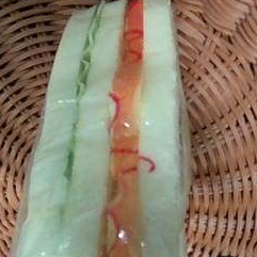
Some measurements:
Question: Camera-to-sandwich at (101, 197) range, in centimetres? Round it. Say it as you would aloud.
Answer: Thirteen centimetres.

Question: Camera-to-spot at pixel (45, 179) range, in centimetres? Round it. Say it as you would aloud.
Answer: Fourteen centimetres.

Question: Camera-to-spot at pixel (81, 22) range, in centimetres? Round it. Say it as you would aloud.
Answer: Eighteen centimetres.

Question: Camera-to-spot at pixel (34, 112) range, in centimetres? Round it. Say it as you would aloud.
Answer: Twenty-two centimetres.

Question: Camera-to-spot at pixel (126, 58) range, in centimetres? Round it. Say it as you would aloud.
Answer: Sixteen centimetres.

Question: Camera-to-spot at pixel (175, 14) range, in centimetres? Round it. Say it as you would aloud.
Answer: Nineteen centimetres.

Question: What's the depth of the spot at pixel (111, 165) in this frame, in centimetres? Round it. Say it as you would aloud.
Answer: Thirteen centimetres.

